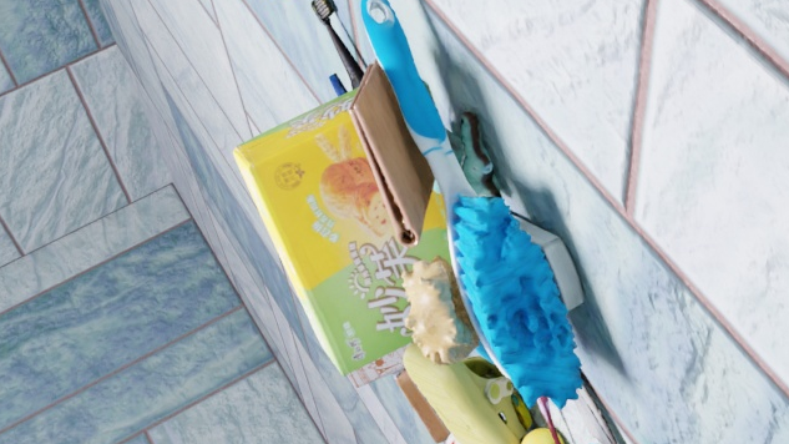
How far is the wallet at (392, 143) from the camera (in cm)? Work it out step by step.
Opposite edges: (363, 78), (422, 228)
Physical size ≈ 11.8 cm
Size in the image = √((422 - 363)² + (228 - 78)²) = 161 px
Focal length ≈ 1140 px
Depth = focal length × physical size / size in the image = 1140 × 11.8 / 161 = 83.6 cm
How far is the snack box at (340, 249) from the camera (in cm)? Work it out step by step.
Opposite edges: (283, 123), (398, 364)
Physical size ≈ 22.4 cm
Size in the image = √((398 - 283)² + (364 - 123)²) = 267 px
Depth = focal length × physical size / size in the image = 1140 × 22.4 / 267 = 95.6 cm
